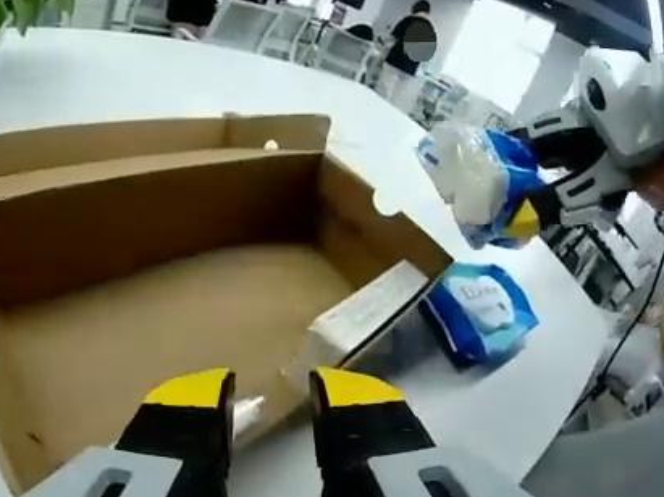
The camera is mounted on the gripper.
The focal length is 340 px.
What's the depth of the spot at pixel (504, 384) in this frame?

309 mm

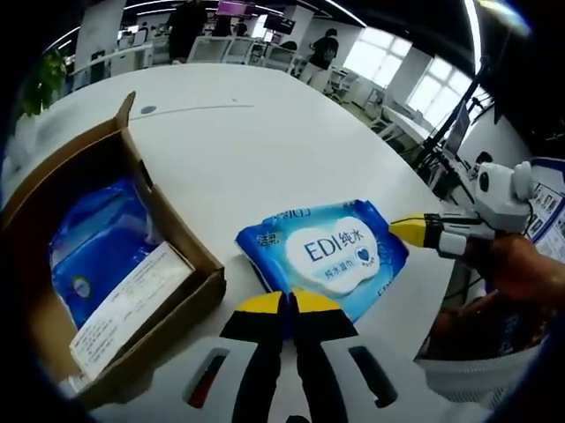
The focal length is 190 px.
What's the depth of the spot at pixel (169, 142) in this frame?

232 mm

